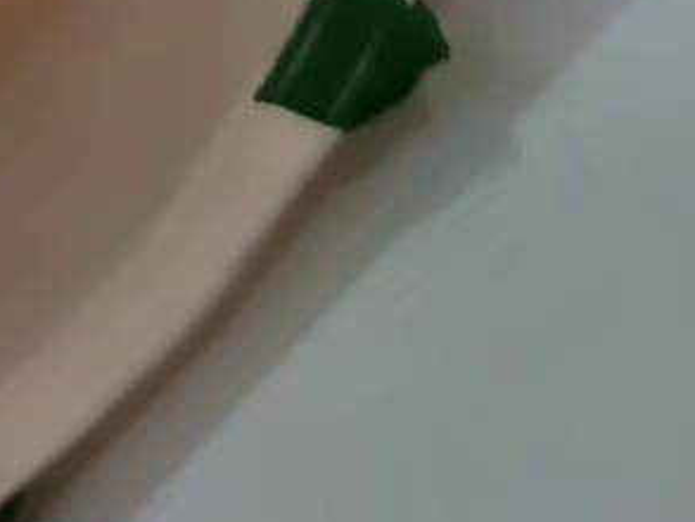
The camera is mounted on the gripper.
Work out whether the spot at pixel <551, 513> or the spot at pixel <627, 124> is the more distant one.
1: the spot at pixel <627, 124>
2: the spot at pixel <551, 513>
1
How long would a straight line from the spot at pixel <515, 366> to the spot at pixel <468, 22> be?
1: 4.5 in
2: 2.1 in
1
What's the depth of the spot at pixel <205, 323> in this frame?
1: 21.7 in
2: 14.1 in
2
